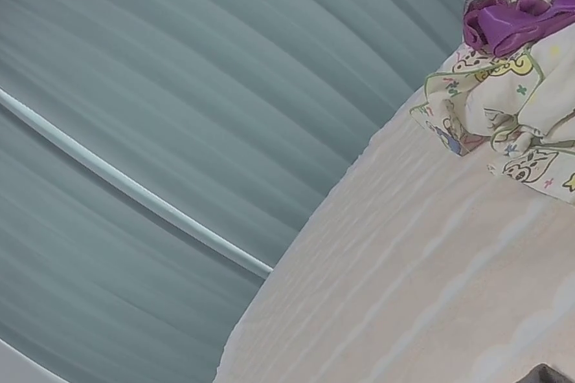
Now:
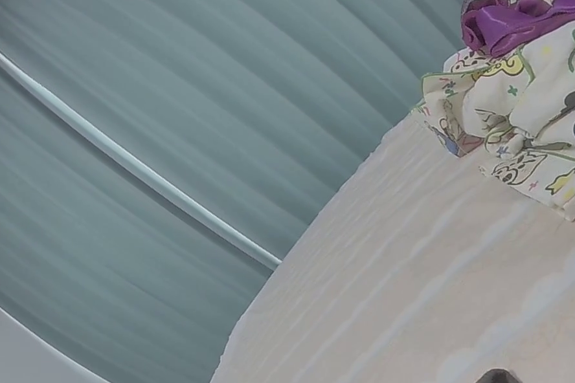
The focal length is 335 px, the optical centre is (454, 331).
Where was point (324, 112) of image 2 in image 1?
[309, 116]
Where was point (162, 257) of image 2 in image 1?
[152, 270]
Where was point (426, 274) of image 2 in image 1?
[444, 274]
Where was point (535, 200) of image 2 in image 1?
[553, 197]
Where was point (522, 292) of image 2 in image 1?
[552, 287]
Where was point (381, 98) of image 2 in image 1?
[367, 101]
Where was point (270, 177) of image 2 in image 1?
[258, 184]
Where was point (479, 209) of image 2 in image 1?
[493, 207]
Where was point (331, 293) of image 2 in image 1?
[336, 297]
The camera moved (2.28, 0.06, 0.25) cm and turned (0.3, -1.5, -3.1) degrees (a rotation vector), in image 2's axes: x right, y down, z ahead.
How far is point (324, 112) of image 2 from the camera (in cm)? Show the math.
In image 1: (309, 116)
Lens distortion: too large to triangulate
Depth ≈ 119.4 cm
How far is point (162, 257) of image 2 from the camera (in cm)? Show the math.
In image 1: (152, 270)
Lens distortion: too large to triangulate
Depth ≈ 135.3 cm
